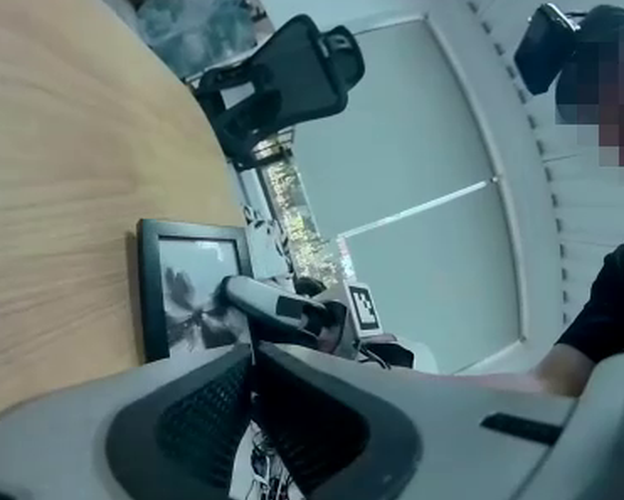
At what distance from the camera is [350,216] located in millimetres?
2203

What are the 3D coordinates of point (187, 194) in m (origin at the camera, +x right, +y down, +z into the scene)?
(-0.180, -0.080, 0.334)

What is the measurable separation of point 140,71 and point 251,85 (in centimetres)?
85.8

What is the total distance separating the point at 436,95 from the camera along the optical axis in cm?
209.8

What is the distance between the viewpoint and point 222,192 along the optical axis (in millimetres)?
533

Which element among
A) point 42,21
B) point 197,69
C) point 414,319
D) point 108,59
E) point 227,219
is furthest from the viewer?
point 414,319

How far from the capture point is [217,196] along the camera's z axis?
19.36 inches

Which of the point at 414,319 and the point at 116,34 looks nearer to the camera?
the point at 116,34

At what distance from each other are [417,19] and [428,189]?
174.5 centimetres

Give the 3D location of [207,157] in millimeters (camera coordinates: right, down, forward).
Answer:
(-222, -202, 495)

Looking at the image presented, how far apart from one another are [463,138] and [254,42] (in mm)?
2018

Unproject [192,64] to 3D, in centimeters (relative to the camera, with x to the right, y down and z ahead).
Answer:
(-86.7, -145.3, 151.2)

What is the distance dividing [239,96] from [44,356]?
117.4 cm

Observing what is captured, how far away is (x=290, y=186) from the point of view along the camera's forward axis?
2.145m

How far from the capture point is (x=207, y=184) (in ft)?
1.450

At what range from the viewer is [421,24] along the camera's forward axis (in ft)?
6.507

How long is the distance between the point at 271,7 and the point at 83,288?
2690mm

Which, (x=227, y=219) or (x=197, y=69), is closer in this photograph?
(x=227, y=219)

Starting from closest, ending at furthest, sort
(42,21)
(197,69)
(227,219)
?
(42,21) < (227,219) < (197,69)

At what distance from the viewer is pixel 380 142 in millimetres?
2128

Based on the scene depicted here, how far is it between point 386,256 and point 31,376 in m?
2.331

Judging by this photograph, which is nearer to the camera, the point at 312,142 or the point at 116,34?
the point at 116,34

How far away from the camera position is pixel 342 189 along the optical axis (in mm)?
2164
